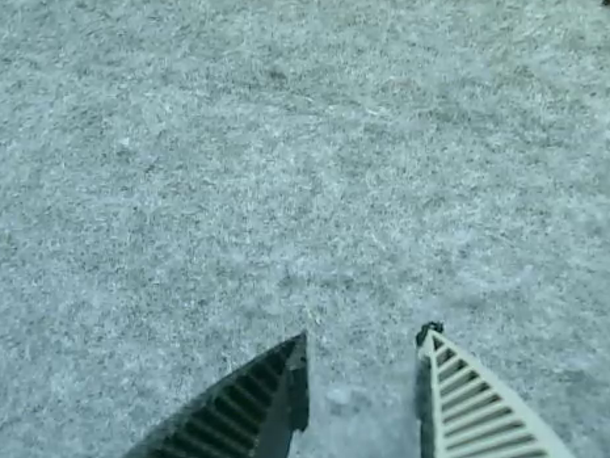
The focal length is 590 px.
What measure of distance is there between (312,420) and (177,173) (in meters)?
0.097

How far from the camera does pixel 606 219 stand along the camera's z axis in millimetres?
166

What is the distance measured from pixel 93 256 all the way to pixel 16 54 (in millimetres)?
109

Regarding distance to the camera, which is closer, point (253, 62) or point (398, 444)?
point (398, 444)

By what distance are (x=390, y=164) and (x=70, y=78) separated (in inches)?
5.36

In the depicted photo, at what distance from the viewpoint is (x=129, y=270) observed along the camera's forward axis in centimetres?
19.5

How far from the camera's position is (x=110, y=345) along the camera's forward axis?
0.185 m

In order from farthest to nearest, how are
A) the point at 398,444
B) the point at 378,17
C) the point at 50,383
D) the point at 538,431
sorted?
the point at 378,17, the point at 50,383, the point at 398,444, the point at 538,431

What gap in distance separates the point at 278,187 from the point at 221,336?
0.052 metres

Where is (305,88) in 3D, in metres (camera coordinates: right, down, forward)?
(0.000, -0.049, 0.211)

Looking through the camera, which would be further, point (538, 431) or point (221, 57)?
point (221, 57)

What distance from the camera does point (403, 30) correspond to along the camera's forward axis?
212 millimetres

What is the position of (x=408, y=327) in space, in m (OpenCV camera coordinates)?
(0.029, 0.028, 0.165)

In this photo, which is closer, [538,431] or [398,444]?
[538,431]

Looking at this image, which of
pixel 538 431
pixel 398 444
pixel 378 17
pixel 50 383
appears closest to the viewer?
pixel 538 431

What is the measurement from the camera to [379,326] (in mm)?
167

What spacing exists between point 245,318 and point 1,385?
3.18 inches

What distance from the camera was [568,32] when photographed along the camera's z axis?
195 mm

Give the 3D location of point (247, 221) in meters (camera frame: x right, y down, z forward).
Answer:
(-0.019, -0.003, 0.193)

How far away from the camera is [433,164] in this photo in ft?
0.610

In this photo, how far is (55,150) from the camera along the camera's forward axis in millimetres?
226

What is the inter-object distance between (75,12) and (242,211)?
0.426ft

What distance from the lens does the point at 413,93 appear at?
19.9 centimetres
